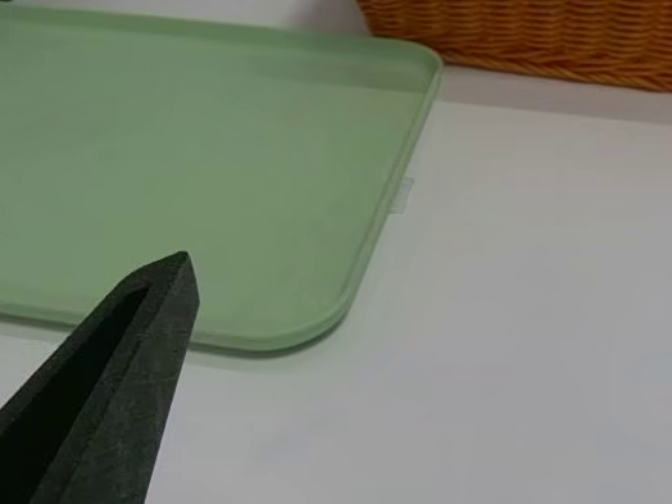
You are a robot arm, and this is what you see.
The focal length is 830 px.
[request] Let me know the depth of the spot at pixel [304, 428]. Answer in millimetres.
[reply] 287 mm
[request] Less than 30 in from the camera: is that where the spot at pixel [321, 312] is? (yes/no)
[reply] Yes
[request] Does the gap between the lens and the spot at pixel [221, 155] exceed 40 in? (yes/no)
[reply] No
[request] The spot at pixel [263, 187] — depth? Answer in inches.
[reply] 16.0 in
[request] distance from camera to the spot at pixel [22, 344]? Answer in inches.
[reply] 13.1 in
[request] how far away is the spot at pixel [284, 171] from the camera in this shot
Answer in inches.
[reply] 16.5 in
